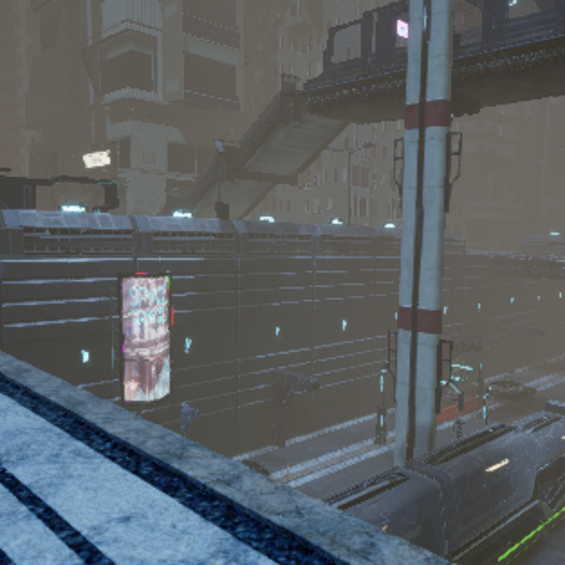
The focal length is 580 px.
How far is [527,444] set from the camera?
27291mm

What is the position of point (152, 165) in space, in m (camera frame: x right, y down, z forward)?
(-10.56, -9.82, 52.13)

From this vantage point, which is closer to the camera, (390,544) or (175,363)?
(390,544)

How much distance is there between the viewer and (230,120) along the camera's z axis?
57164 millimetres

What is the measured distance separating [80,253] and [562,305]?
54.5 metres

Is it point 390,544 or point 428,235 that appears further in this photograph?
point 428,235

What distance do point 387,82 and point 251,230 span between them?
1204 cm

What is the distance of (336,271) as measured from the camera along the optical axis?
3945cm

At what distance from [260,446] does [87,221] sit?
17.0 m

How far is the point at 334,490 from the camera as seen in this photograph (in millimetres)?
30034

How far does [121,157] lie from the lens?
52.9m

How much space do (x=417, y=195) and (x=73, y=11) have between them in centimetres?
4598

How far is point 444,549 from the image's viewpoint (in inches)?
760

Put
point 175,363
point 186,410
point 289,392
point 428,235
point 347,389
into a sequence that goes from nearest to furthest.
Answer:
point 428,235
point 186,410
point 175,363
point 289,392
point 347,389

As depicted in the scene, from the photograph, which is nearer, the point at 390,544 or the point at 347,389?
the point at 390,544

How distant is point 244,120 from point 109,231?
30.1m

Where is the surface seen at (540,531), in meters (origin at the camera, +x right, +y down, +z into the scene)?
(12.74, 12.33, 26.31)

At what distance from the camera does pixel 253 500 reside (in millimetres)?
2628

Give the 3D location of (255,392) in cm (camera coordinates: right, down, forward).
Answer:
(-145, 681, 3578)

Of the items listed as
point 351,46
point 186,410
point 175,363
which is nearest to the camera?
point 186,410

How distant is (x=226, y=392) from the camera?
114 ft

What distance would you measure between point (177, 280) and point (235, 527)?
3002 centimetres

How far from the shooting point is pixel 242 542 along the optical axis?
237 cm
